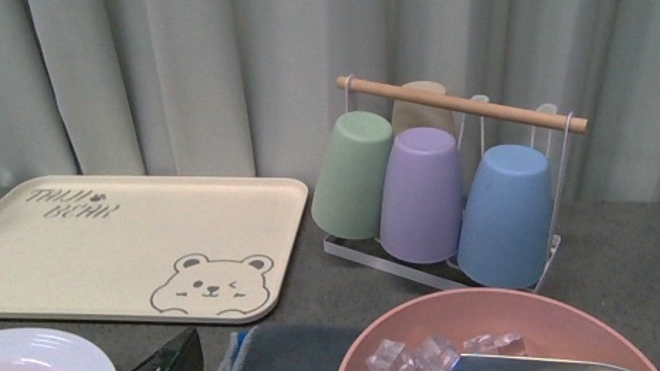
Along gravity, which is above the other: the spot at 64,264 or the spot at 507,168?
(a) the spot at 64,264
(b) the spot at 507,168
b
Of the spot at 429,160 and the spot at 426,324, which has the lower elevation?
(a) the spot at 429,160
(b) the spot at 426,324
b
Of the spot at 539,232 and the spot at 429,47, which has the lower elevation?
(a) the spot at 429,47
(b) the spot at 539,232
b
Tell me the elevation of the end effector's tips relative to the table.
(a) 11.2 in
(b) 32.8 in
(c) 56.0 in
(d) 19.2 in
a
